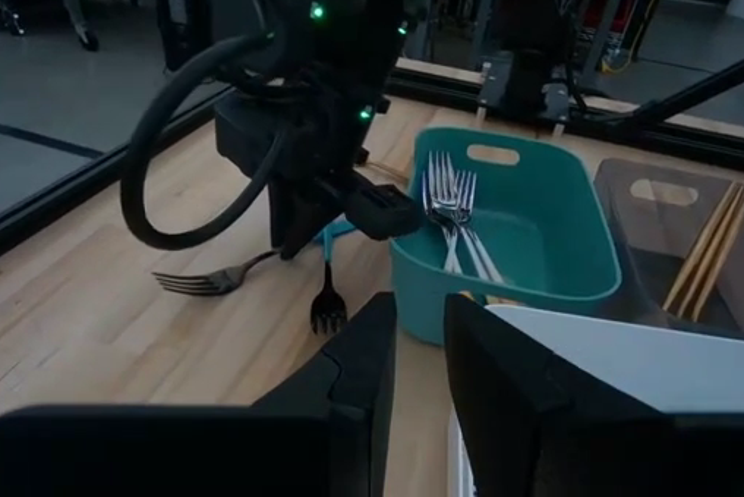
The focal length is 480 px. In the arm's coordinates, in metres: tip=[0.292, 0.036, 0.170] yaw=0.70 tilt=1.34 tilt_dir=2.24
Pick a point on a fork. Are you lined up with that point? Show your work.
Fork: at (208, 285)
Going straight down, the gripper lands: below the image
Error right in the image: about -0.122 m
Error up in the image: about 0.197 m
Image right, in the arm's axes = (cos(yaw), sin(yaw)) = (cos(0.70), sin(0.70)) = (0.765, 0.644)
Image up, in the arm's axes = (-sin(yaw), cos(yaw)) = (-0.644, 0.765)
Move = error right * image right + error up * image up = -0.122 * (0.765, 0.644) + 0.197 * (-0.644, 0.765) = (-0.220, 0.072) m
New position = tip + move = (0.292, 0.036) + (-0.220, 0.072) = (0.072, 0.108) m
Length of the move = sqrt((-0.220)^2 + 0.072^2) = 0.231 m
Lined up (within 0.02 m)? 0.231 >= 0.02, so no
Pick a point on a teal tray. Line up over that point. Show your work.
Teal tray: at (541, 226)
Going straight down, the gripper lands: below the image
Error right in the image: about 0.158 m
Error up in the image: about 0.300 m
Image right, in the arm's axes = (cos(yaw), sin(yaw)) = (cos(0.70), sin(0.70)) = (0.765, 0.644)
Image up, in the arm's axes = (-sin(yaw), cos(yaw)) = (-0.644, 0.765)
Move = error right * image right + error up * image up = 0.158 * (0.765, 0.644) + 0.300 * (-0.644, 0.765) = (-0.072, 0.331) m
New position = tip + move = (0.292, 0.036) + (-0.072, 0.331) = (0.220, 0.367) m
Length of the move = sqrt((-0.072)^2 + 0.331^2) = 0.339 m
Already lined up (within 0.02 m)? 0.339 >= 0.02, so no
